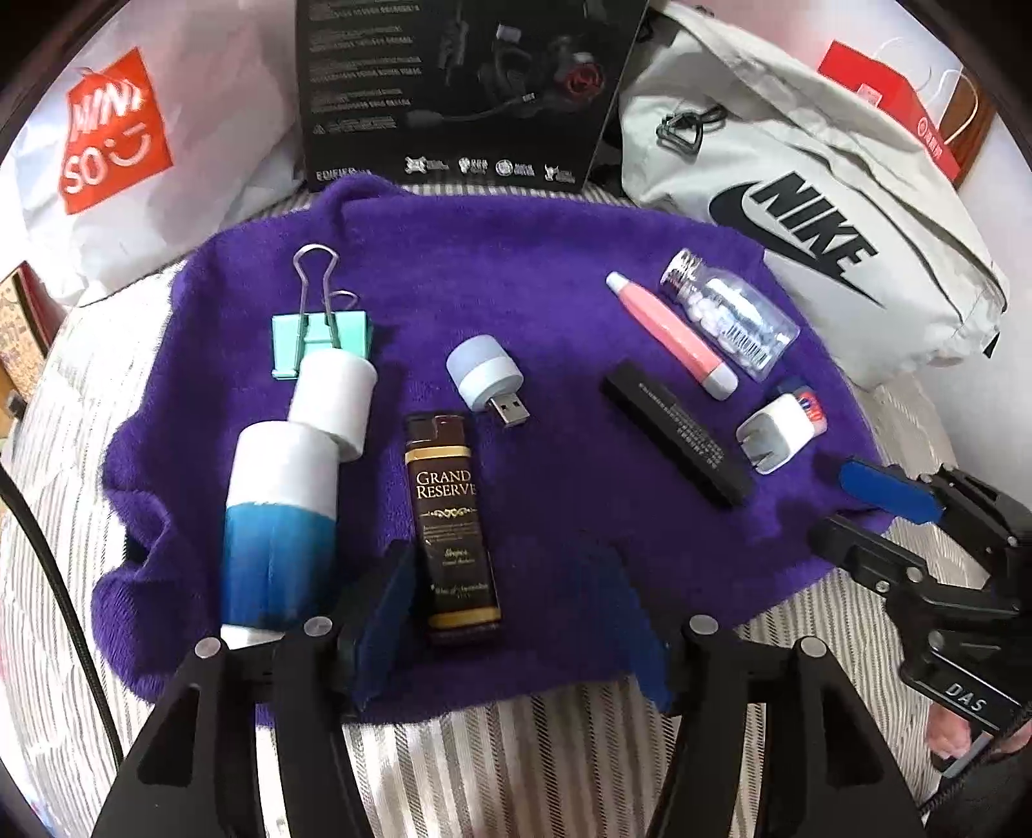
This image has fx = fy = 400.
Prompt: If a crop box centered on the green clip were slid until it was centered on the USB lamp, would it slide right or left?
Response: Right.

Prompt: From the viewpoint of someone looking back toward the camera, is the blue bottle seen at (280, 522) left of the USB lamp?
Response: No.

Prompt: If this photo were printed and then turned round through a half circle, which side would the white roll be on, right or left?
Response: Right.

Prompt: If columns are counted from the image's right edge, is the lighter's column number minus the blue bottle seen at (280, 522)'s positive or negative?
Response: Negative.

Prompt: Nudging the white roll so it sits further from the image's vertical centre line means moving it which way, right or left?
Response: Left.

